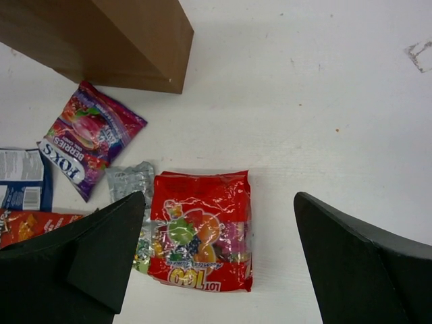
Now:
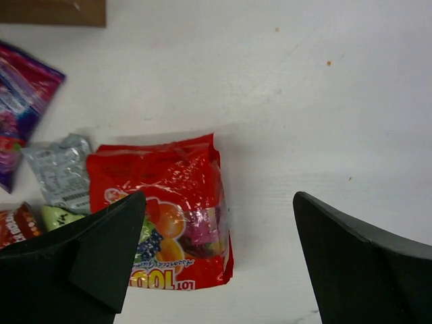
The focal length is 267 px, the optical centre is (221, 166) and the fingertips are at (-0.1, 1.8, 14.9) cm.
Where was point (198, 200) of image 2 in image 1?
[232, 215]
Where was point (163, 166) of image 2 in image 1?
[210, 187]
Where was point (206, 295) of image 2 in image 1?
[229, 302]
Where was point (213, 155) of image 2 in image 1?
[246, 185]
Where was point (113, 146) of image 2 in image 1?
[173, 173]
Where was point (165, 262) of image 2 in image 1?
[200, 262]
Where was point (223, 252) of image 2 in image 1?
[246, 262]
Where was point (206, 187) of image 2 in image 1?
[239, 206]
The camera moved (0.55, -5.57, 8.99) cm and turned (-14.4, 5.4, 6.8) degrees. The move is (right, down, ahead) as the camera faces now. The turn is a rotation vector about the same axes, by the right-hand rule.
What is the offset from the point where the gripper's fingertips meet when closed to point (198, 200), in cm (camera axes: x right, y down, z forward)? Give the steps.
Same point in image 1: (232, 215)
Lens distortion: small
Corrected for the turn = (232, 215) rotated by (14.4, -5.4, -6.8) degrees = (208, 147)
Parallax in y = 147 - 200 = -53 px
Pixels from centre = 147 - 166 = -19 px
Depth = (focal length * move down - pixels from centre * move ahead) / parallax = (267 * (-5.57) - (-19) * 8.99) / (-53) = (-1487.19 - (-170.81)) / (-53) = -1316.38 / (-53) = 24.8 cm
Right of the camera = (x - centre x) * depth / focal length = (198 - 221) * 24.8 / 267 = -2.1 cm
Down from the camera = (y - centre y) * depth / focal length = (200 - 166) * 24.8 / 267 = 3.2 cm
Offset = (right, down, depth) - fingertips = (-2.1, 3.2, 24.8) - (-0.1, 1.8, 14.9) = (-2.0, 1.4, 9.9) cm
Between the fingers? no
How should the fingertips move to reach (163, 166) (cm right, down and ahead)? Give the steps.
Same point in image 1: (210, 187)
Lens distortion: small
Corrected for the turn = (210, 187) rotated by (14.4, -5.4, -6.8) degrees = (183, 122)
Parallax in y = 122 - 166 = -44 px
Pixels from centre = 122 - 166 = -44 px
Depth = (focal length * move down - pixels from centre * move ahead) / parallax = (267 * (-5.57) - (-44) * 8.99) / (-44) = (-1487.19 - (-395.56)) / (-44) = -1091.63 / (-44) = 24.8 cm
Right of the camera = (x - centre x) * depth / focal length = (163 - 221) * 24.8 / 267 = -5.4 cm
Down from the camera = (y - centre y) * depth / focal length = (166 - 166) * 24.8 / 267 = 0.0 cm
Offset = (right, down, depth) - fingertips = (-5.4, 0.0, 24.8) - (-0.1, 1.8, 14.9) = (-5.3, -1.8, 9.9) cm
Between the fingers? no
